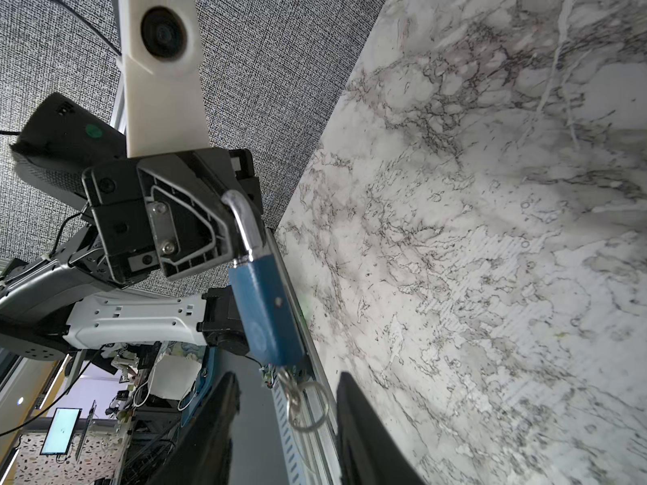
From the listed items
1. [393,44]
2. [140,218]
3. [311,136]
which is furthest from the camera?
[311,136]

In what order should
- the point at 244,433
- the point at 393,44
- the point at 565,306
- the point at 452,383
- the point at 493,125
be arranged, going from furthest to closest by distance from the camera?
the point at 244,433 > the point at 393,44 > the point at 493,125 > the point at 452,383 > the point at 565,306

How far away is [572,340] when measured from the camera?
198mm

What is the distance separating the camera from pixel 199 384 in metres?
0.76

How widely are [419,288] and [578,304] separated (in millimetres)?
117

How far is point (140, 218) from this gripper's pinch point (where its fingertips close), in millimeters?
118

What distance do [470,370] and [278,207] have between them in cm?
56.5

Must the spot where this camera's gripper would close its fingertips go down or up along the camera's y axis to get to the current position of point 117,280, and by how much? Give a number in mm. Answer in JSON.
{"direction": "up", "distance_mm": 26}

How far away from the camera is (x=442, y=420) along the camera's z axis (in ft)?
0.81

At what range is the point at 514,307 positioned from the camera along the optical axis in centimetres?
22.7

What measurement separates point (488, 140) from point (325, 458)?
372mm

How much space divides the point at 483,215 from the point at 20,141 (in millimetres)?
361

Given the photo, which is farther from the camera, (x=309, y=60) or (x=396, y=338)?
(x=309, y=60)

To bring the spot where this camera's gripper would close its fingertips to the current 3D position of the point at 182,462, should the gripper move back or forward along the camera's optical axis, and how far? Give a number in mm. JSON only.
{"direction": "back", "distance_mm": 38}

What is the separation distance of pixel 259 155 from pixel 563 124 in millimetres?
546

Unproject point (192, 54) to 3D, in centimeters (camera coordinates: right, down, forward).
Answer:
(-6.7, -9.1, 12.8)

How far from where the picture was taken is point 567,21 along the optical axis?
25.2cm

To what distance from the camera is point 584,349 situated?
0.19 m

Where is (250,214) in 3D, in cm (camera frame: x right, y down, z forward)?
(-2.7, -1.0, 9.6)

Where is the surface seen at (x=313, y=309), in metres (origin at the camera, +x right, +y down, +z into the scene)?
(-0.021, 0.101, 0.445)

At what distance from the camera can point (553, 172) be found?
231 millimetres

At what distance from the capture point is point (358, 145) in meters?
0.47

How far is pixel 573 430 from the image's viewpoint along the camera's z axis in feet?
0.61

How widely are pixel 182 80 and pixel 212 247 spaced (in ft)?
0.32

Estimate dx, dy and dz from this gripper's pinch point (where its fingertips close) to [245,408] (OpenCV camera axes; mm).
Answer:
(-148, 266, 447)

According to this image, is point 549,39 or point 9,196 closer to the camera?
point 549,39

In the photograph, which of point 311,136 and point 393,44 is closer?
point 393,44
